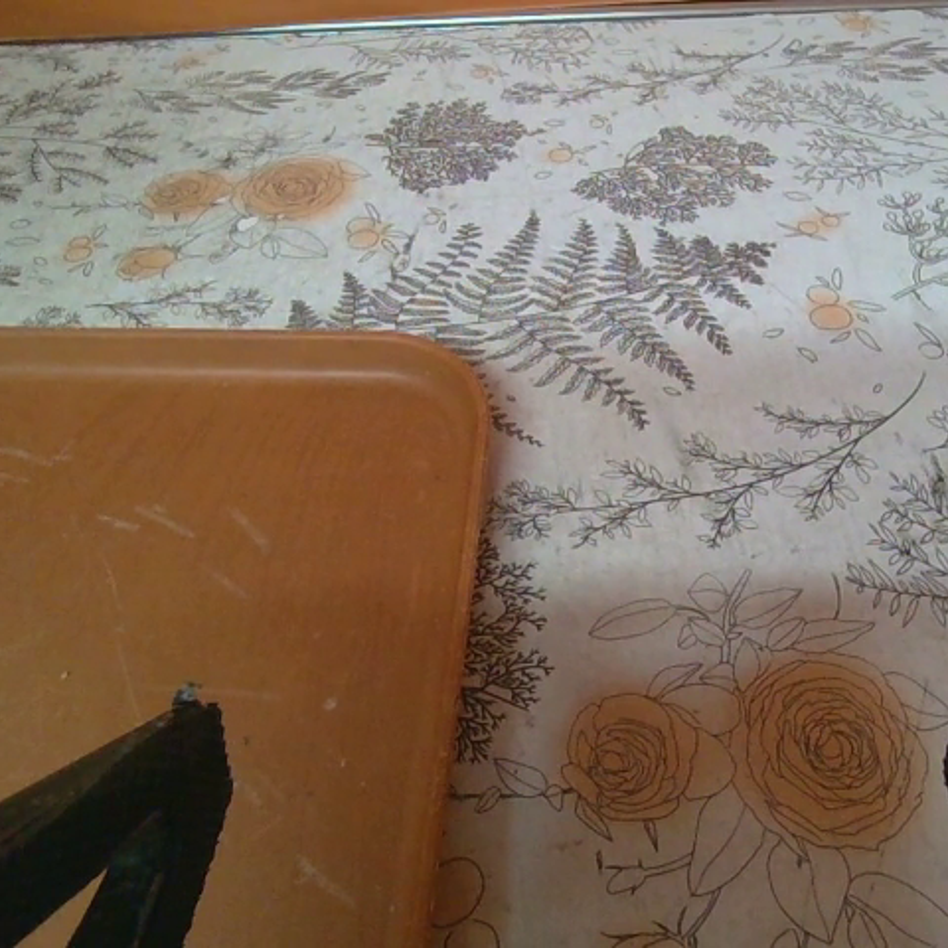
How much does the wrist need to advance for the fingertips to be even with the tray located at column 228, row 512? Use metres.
0.094 m.
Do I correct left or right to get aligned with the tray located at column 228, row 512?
Left.
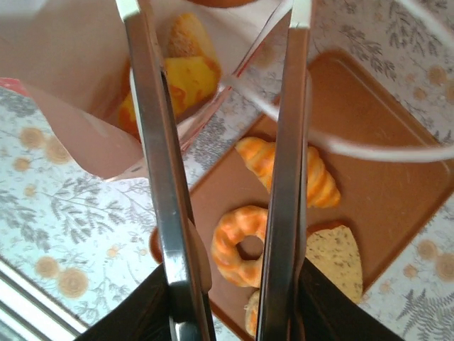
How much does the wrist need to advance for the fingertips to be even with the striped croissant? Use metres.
0.253 m.
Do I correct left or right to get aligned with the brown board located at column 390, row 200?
Right.
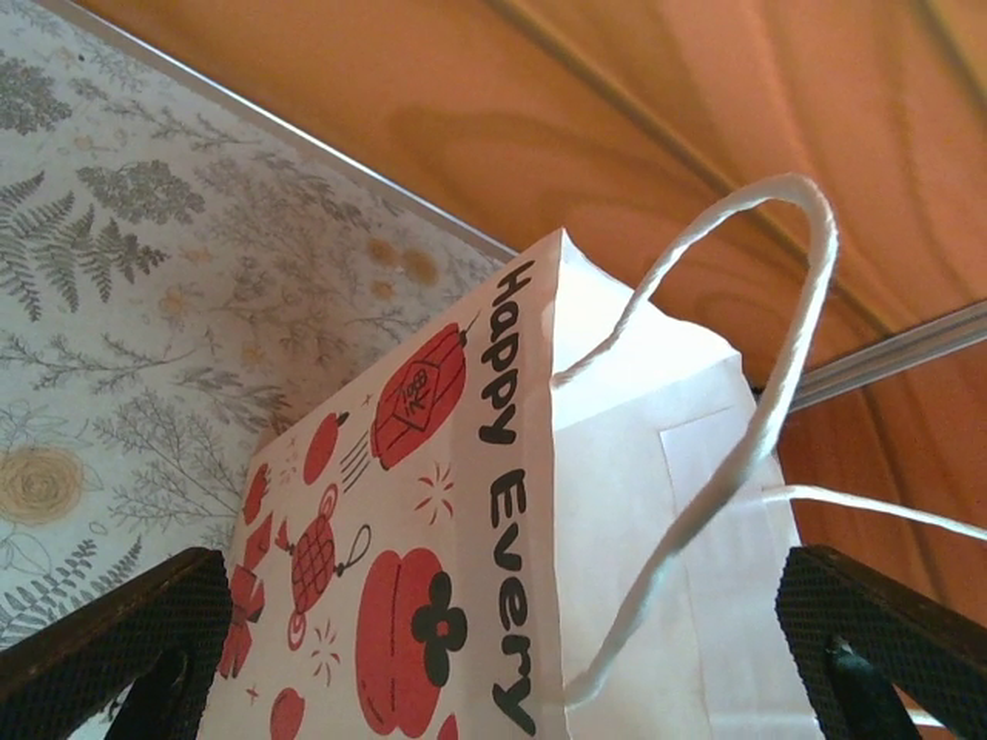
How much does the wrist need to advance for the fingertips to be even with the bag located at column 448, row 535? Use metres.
0.070 m.
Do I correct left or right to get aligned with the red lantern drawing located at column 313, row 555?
Left.
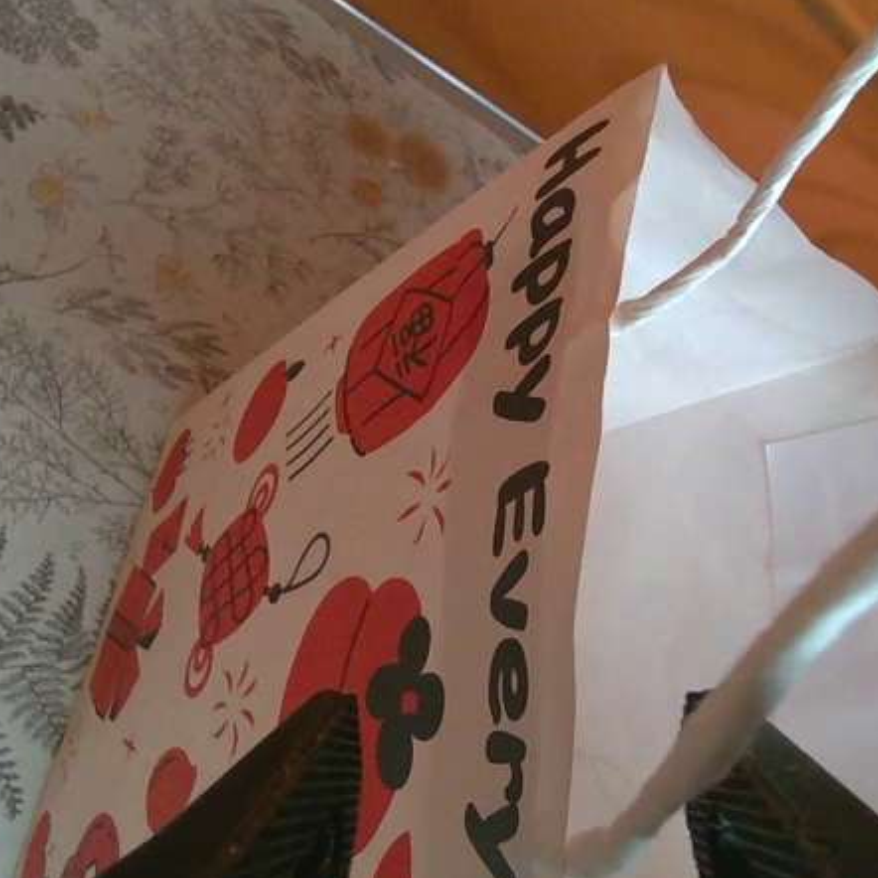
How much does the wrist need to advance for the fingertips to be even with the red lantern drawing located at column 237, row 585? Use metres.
0.103 m.
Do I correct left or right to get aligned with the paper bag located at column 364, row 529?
Left.
